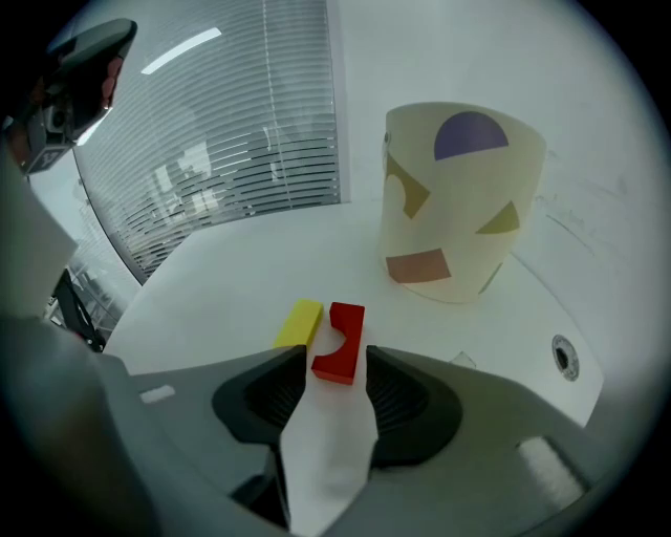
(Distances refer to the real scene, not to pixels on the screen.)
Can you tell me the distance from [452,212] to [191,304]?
13.35 inches

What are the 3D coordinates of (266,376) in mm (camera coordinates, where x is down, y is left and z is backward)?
(46, 30, -57)

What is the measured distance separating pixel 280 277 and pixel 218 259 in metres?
0.166

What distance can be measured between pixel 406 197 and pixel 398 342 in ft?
0.455

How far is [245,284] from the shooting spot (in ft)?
0.698

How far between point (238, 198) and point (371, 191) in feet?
1.344

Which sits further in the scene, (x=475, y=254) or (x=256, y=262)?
(x=256, y=262)

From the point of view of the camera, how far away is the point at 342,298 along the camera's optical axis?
18.5 centimetres

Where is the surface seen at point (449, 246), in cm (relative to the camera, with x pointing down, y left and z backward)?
(-1.9, -10.2, -12.6)

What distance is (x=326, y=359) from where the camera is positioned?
0.344ft

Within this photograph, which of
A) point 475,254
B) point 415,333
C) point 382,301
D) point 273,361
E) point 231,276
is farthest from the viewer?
point 231,276

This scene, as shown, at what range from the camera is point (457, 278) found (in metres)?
0.139

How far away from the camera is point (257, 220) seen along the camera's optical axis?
15.92 inches

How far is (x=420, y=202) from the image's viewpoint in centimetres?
12.6

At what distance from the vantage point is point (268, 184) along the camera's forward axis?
41.7 centimetres

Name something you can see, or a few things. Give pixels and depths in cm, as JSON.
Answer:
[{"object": "yellow block", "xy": [298, 323], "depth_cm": 14.3}, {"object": "red block", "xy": [351, 340], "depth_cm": 11.4}]

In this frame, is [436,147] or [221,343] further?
[221,343]

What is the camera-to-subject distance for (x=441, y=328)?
0.141 metres
